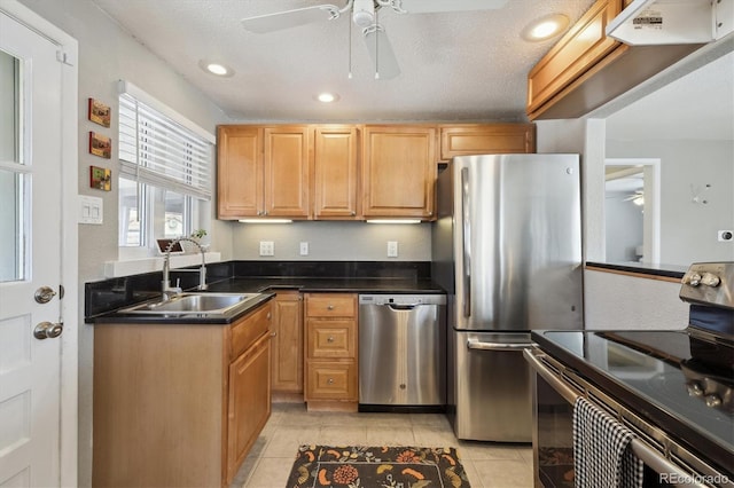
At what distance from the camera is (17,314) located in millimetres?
1208

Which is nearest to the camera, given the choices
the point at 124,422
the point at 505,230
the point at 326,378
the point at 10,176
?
the point at 10,176

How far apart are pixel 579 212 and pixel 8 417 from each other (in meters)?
2.82

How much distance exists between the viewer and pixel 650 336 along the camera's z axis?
3.41ft

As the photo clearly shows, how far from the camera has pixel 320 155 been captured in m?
2.74

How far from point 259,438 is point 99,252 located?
1.46m

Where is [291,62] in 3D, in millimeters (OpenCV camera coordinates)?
(-449, -1087, 2021)

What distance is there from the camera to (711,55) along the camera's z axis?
1.41m

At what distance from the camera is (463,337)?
2123 millimetres

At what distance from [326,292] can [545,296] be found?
57.0 inches

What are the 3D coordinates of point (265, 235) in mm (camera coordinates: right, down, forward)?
(-929, -79, 3094)

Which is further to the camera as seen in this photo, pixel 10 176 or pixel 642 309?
pixel 642 309

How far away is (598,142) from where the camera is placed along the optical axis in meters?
2.08

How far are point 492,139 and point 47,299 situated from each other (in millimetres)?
2854

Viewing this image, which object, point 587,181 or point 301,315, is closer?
point 587,181

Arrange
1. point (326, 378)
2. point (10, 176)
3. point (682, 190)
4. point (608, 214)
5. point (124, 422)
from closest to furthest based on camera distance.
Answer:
point (10, 176)
point (124, 422)
point (326, 378)
point (682, 190)
point (608, 214)

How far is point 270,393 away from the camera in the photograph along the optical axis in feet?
7.13

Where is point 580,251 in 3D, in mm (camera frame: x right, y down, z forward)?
(1305, 45, 2062)

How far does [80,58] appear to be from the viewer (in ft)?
4.78

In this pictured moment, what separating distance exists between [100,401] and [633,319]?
8.22 feet

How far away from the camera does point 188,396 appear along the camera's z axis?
151 cm

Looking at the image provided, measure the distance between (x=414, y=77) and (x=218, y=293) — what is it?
1.87m

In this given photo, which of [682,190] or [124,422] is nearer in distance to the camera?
[124,422]
